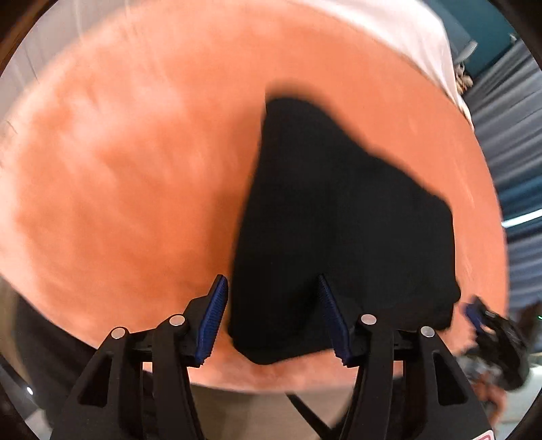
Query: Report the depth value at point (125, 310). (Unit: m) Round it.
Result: 0.12
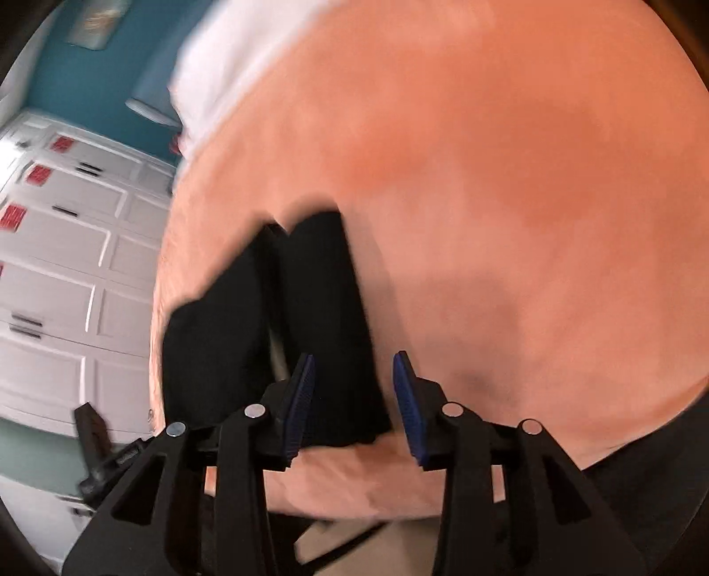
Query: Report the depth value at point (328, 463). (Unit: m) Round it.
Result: 0.18
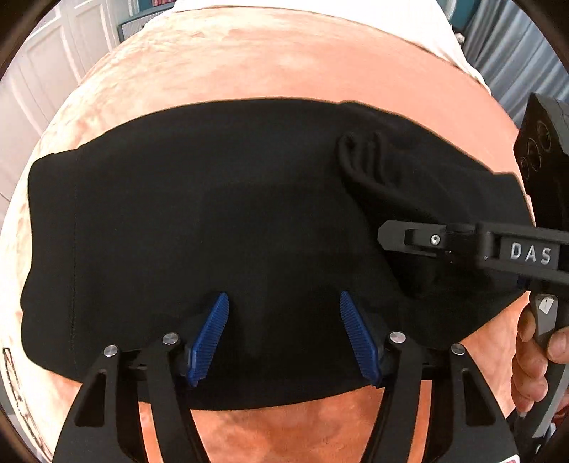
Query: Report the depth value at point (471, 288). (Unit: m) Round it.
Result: 0.15
